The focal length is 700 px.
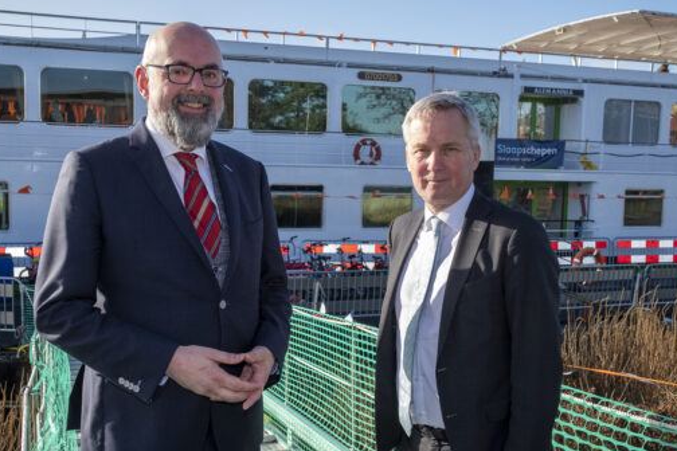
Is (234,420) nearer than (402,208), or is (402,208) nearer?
(234,420)

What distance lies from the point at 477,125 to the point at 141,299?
51.0 inches

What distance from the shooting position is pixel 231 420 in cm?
213

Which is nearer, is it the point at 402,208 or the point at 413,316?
the point at 413,316

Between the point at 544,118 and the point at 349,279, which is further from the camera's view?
the point at 544,118

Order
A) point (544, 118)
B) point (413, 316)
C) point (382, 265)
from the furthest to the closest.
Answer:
point (544, 118) → point (382, 265) → point (413, 316)

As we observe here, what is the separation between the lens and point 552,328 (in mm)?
2172

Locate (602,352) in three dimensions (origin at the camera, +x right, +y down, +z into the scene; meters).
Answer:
(3.02, 1.46, 8.02)

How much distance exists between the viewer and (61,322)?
6.38 ft

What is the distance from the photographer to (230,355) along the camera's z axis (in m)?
2.03

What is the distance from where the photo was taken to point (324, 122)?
605 inches

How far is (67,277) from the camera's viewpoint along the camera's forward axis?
76.8 inches

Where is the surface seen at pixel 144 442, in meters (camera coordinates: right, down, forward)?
(-0.57, 0.64, 2.03)

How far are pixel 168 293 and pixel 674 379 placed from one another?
696 cm

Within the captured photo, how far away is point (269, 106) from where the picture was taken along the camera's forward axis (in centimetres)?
1486

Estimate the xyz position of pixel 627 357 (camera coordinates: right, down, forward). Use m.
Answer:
(3.33, 1.53, 8.06)

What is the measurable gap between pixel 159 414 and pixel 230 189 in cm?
74

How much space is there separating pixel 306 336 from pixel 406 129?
408 cm

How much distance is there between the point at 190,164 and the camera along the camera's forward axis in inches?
88.0

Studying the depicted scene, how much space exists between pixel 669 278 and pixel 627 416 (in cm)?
1140

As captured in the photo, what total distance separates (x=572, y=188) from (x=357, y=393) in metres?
14.1

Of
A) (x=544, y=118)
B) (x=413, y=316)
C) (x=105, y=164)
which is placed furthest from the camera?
(x=544, y=118)

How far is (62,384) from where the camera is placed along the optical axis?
15.5 feet
